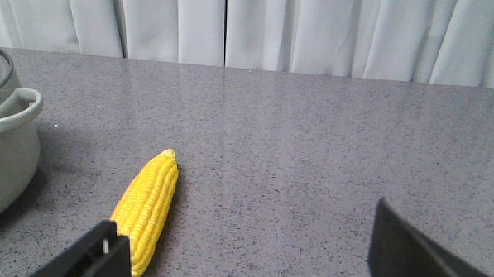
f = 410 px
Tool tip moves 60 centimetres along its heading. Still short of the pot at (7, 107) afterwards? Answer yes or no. No.
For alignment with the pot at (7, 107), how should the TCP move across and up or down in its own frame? Left: 21.9 centimetres / down: 3.7 centimetres.
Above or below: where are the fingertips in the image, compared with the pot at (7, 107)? Below.
